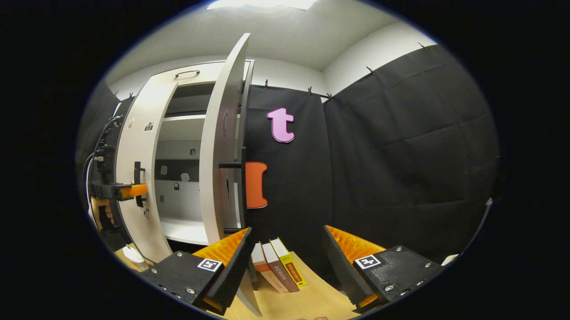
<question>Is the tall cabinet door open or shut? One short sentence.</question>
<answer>The tall cabinet door is open.</answer>
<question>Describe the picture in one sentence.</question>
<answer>A fisheye view shows a gripper's two jaws over a wooden surface with some books, near a white cabinet and black fabric-covered walls with a pink letter t on one of them.</answer>
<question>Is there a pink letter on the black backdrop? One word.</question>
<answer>Yes</answer>
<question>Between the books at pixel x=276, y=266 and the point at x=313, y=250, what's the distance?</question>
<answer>663 millimetres</answer>
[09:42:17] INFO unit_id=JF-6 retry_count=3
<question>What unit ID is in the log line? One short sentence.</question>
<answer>The unit ID is JF-6.</answer>
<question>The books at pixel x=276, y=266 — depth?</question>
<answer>361 millimetres</answer>
